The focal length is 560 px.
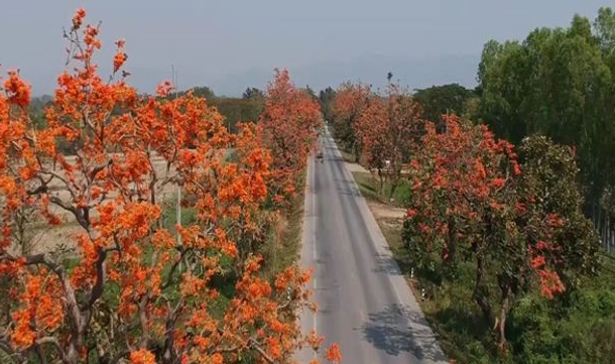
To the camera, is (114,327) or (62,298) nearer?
(62,298)

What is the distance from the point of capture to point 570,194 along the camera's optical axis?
24.9 m

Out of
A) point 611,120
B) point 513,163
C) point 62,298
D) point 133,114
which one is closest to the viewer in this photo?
point 62,298

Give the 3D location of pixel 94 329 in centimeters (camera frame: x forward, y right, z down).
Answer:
(1754, -673, 465)

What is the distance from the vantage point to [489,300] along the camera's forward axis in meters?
31.4

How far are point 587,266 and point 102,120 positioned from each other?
21.1 metres

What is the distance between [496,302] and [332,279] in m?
10.3

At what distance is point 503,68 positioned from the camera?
198 ft

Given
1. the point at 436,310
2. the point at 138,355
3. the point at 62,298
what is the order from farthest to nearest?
the point at 436,310 > the point at 62,298 > the point at 138,355

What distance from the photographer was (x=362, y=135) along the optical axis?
68.8 m

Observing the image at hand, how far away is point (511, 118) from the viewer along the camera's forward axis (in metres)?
59.6

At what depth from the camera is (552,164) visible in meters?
25.6

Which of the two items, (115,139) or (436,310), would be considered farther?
(436,310)

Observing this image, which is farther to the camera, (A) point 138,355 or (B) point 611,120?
(B) point 611,120

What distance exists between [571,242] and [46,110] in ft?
71.0

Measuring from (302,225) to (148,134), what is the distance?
113 feet

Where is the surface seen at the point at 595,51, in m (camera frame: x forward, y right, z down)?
(43.21, 22.35, -10.09)

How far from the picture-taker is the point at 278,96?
211 feet

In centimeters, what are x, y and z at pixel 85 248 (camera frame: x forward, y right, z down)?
(1194, -475, 143)

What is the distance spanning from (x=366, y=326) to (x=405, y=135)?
35280 mm

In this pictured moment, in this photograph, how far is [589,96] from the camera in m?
43.6

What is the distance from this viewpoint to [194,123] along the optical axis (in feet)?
51.3

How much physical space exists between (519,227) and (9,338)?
67.2ft
